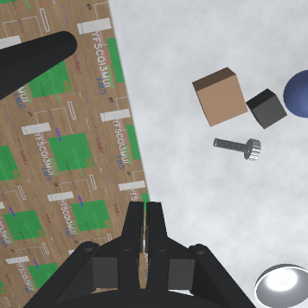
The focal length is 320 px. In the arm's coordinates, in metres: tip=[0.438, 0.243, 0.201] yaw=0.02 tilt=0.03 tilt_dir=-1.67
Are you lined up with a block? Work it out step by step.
Block: pixel (267, 108)
Where the gripper would land: (149, 89)
Error right in the picture ≈ 0.144 m
Error up in the picture ≈ -0.011 m
Picture right, in the arm's axes = (cos(yaw), sin(yaw)) = (cos(0.02), sin(0.02)) = (1.000, 0.020)
Picture up, in the arm's axes = (-sin(yaw), cos(yaw)) = (-0.020, 1.000)
Move = error right · picture right + error up · picture up = 0.144 · (1.000, 0.020) + (-0.011) · (-0.020, 1.000) = (0.144, -0.008) m
Target = tip + move = (0.438, 0.243) + (0.144, -0.008) = (0.582, 0.235) m
Length of the move = √(0.144² + (-0.008)²) = 0.144 m
Lined up (within 0.02 m)? 0.144 ≥ 0.02, so no
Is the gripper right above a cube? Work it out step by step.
Cube: pixel (220, 96)
Where the gripper would land: (149, 89)
Error right in the picture ≈ 0.082 m
Error up in the picture ≈ 0.006 m, after correcting for the viewing angle (in raw pixels, the point is below the landing spot)
Picture right, in the arm's axes = (cos(yaw), sin(yaw)) = (cos(0.02), sin(0.02)) = (1.000, 0.020)
Picture up, in the arm's axes = (-sin(yaw), cos(yaw)) = (-0.020, 1.000)
Move = error right · picture right + error up · picture up = 0.082 · (1.000, 0.020) + 0.006 · (-0.020, 1.000) = (0.082, 0.008) m
Target = tip + move = (0.438, 0.243) + (0.082, 0.008) = (0.520, 0.251) m
Length of the move = √(0.082² + 0.008²) = 0.082 m
Lined up (within 0.02 m)? 0.082 ≥ 0.02, so no
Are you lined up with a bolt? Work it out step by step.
Bolt: pixel (247, 147)
Where the gripper would land: (149, 89)
Error right in the picture ≈ 0.135 m
Error up in the picture ≈ -0.069 m
Picture right, in the arm's axes = (cos(yaw), sin(yaw)) = (cos(0.02), sin(0.02)) = (1.000, 0.020)
Picture up, in the arm's axes = (-sin(yaw), cos(yaw)) = (-0.020, 1.000)
Move = error right · picture right + error up · picture up = 0.135 · (1.000, 0.020) + (-0.069) · (-0.020, 1.000) = (0.136, -0.066) m
Target = tip + move = (0.438, 0.243) + (0.136, -0.066) = (0.574, 0.177) m
Length of the move = √(0.136² + (-0.066)²) = 0.151 m
Lined up (within 0.02 m)? 0.151 ≥ 0.02, so no
